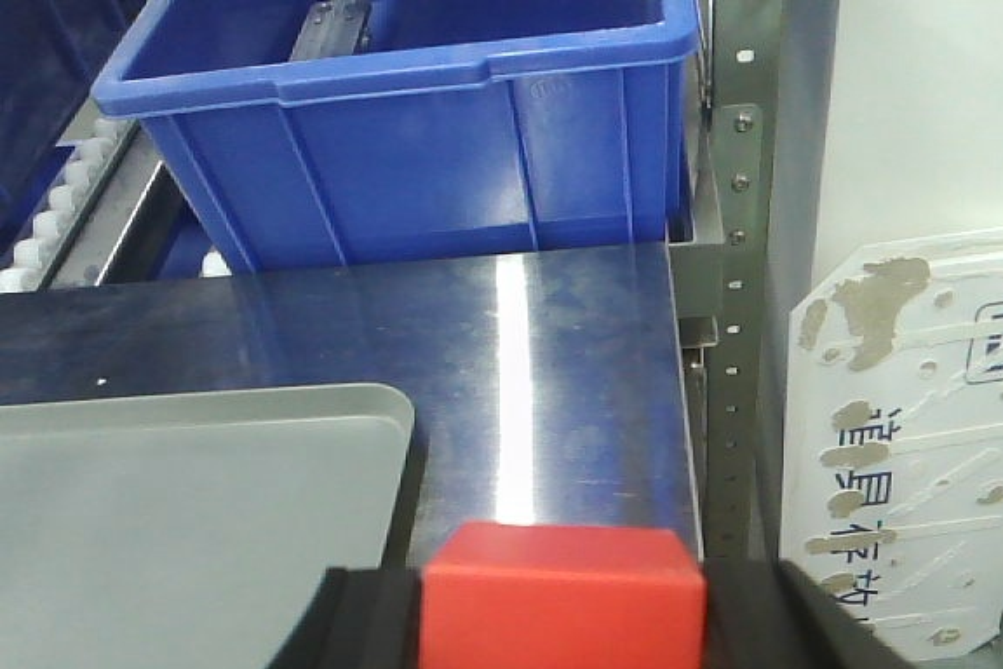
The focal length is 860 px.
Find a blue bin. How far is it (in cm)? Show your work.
Position in the image: (497, 126)
Edges: (152, 135), (679, 135)
Span in pixels = 679 - 152 = 527 px
Actual span ≈ 31.3 cm
Depth = focal length * actual span / span in pixels = 860 * 31.3 / 527 = 51.1 cm
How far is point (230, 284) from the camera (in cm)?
60.0
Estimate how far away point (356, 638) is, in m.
0.10
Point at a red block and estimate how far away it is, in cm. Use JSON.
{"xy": [559, 661], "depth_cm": 9.9}
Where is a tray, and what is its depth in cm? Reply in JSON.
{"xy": [176, 523], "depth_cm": 42.5}
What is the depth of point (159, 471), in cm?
45.5
